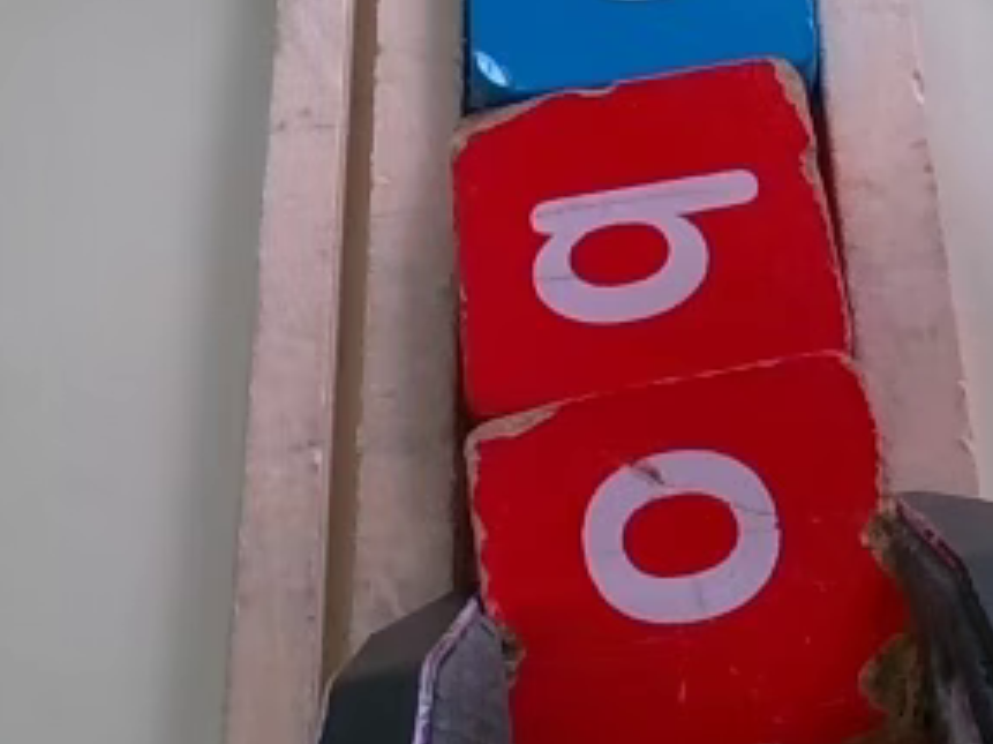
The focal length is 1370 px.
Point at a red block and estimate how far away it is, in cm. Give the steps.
Pixel: (641, 226)
Edge pixels: (461, 269), (821, 200)
Apparent span = √((821 - 461)² + (269 - 200)²) = 367 px
Real span ≈ 2.9 cm
Distance = focal length × real span / apparent span = 1370 × 2.9 / 367 = 10.8 cm
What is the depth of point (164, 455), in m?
0.129
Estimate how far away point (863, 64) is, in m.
0.128
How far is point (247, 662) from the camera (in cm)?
11.1
